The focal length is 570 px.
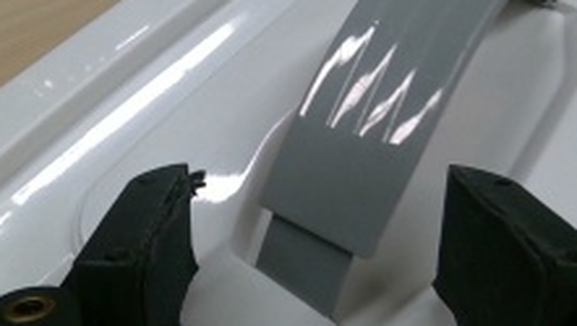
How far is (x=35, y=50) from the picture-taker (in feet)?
1.062

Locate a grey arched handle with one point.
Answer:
(395, 116)

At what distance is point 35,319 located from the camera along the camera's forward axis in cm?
6.5

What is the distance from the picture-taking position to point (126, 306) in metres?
0.072

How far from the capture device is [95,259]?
2.81 inches

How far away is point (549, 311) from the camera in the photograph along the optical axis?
7.2 centimetres

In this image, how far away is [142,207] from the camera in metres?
0.085

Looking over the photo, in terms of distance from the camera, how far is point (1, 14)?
0.339 metres

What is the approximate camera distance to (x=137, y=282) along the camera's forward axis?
71 mm
